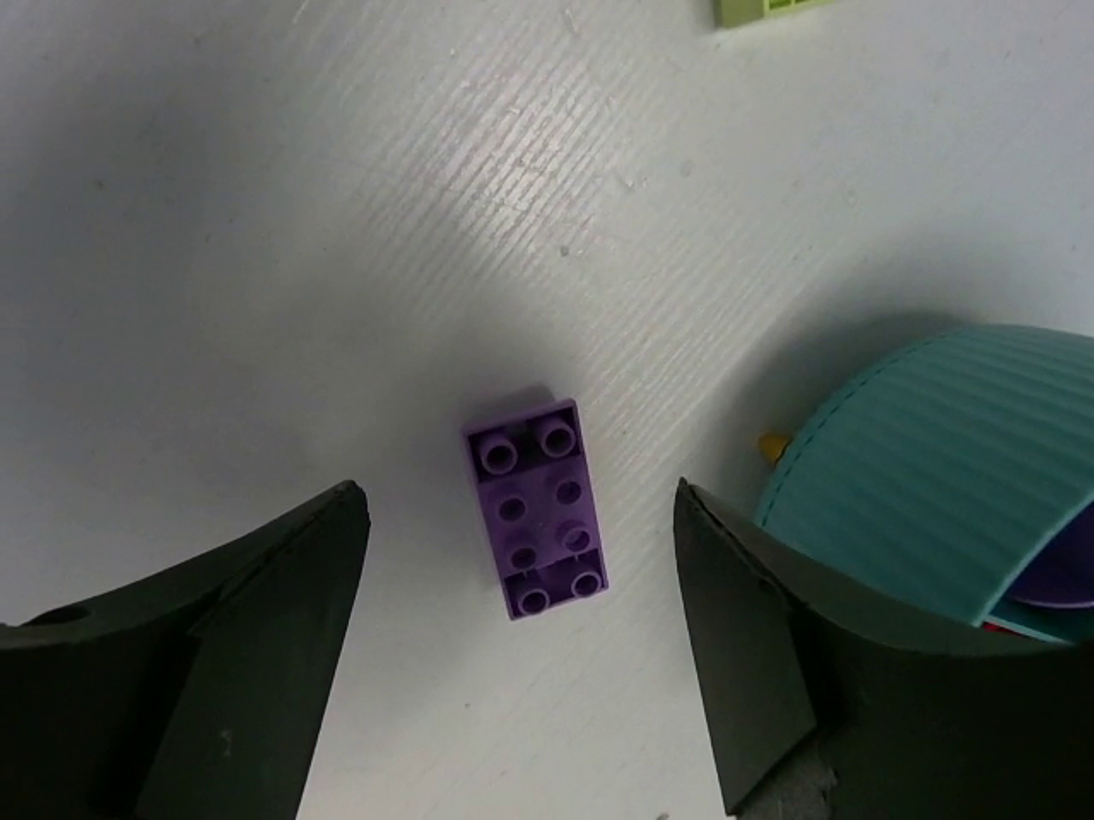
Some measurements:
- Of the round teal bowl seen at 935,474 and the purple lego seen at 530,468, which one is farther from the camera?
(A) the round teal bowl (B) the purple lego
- B
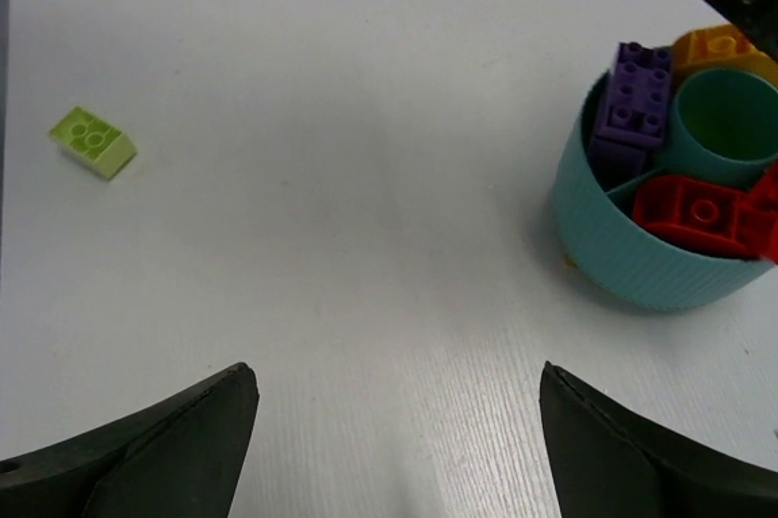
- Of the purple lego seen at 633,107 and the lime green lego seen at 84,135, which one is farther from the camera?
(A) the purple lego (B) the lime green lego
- B
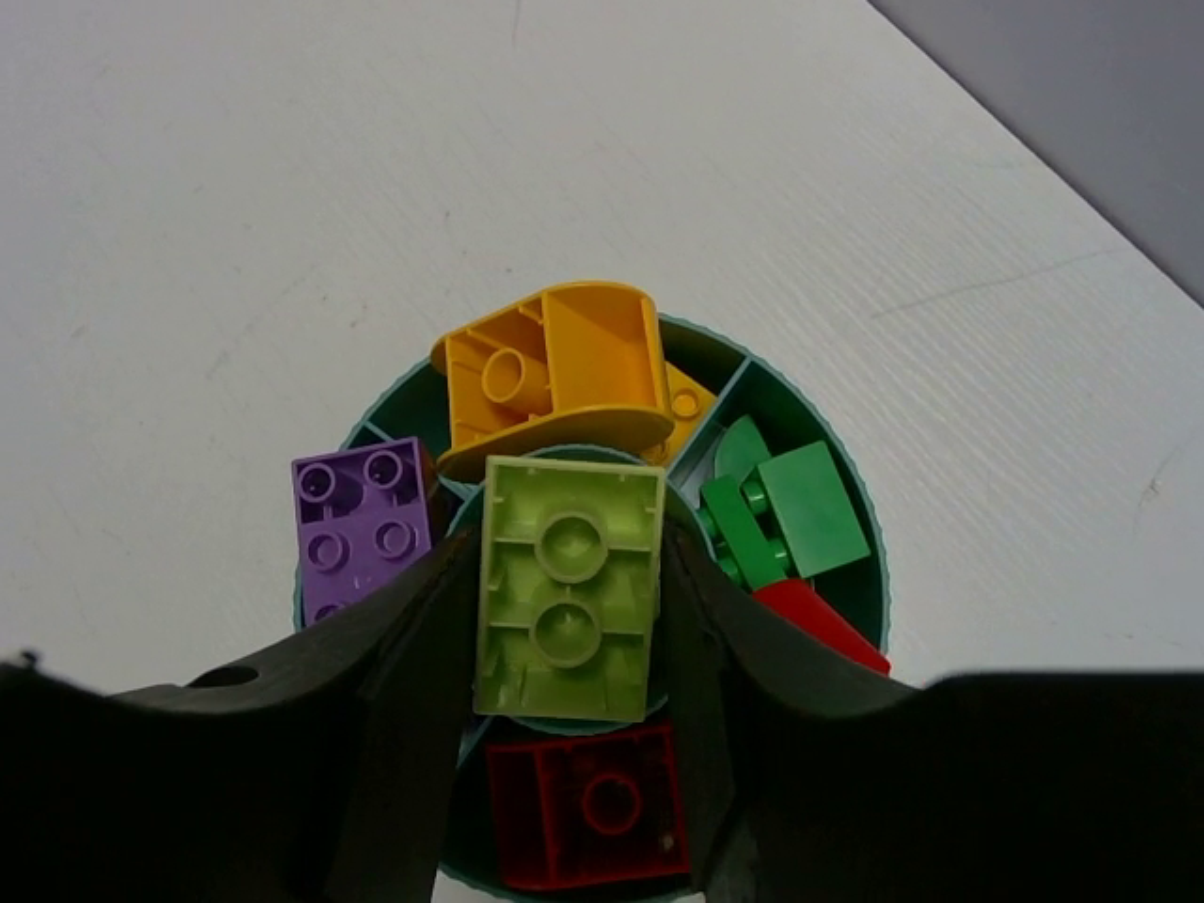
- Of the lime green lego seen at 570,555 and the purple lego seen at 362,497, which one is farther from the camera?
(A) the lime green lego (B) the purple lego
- B
